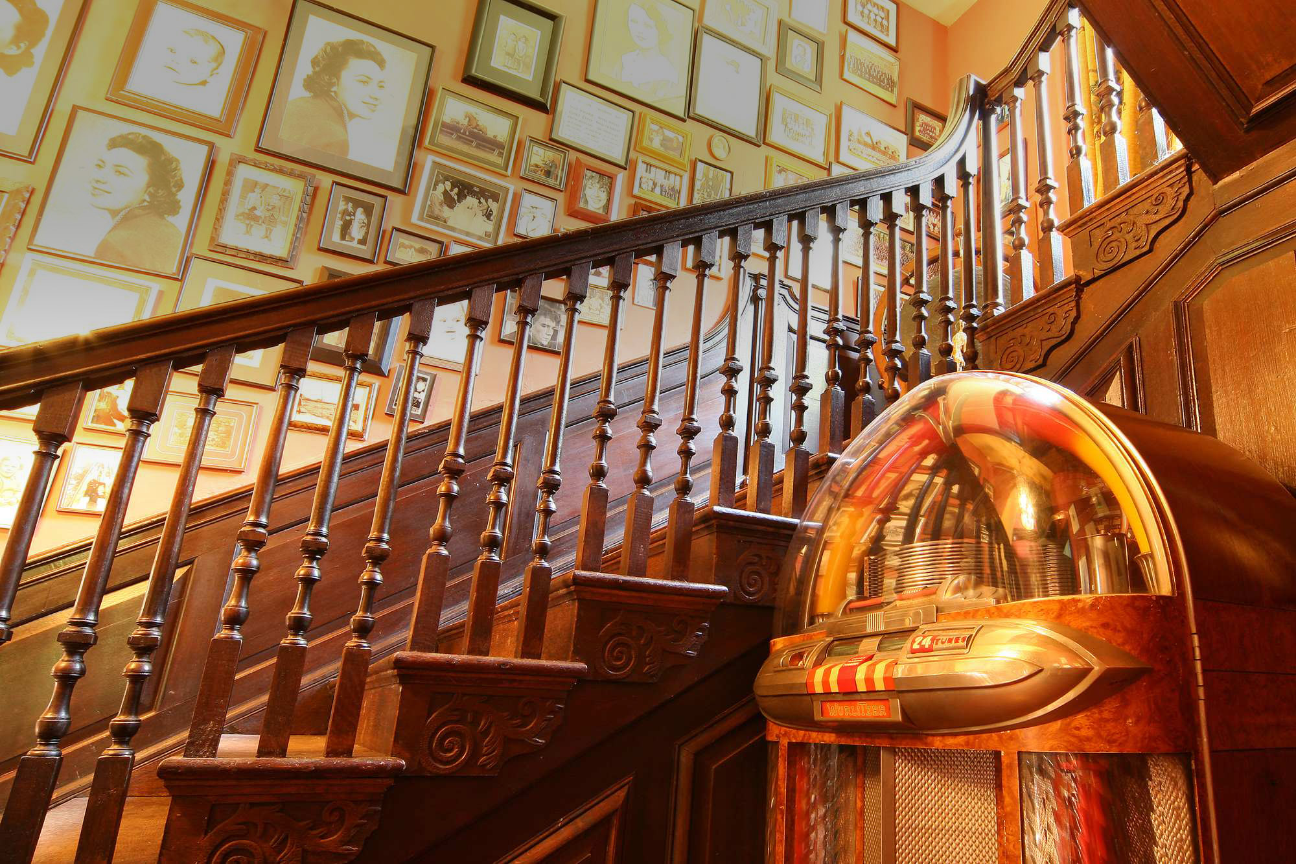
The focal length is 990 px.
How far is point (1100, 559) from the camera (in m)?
1.31
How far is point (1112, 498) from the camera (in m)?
1.33
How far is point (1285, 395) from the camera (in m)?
1.60
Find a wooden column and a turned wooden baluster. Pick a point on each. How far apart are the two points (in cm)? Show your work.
Wooden column: pixel (374, 549), depth: about 173.1 cm
Turned wooden baluster: pixel (150, 629), depth: about 158.1 cm
Difference in the image plane: about 33.6 cm
Depth difference = 173.1 - 158.1 = 15.0 cm
Straight-line distance = sqrt(difference in the image plane^2 + depth difference^2) = sqrt(33.6^2 + 15.0^2) = 36.8 cm
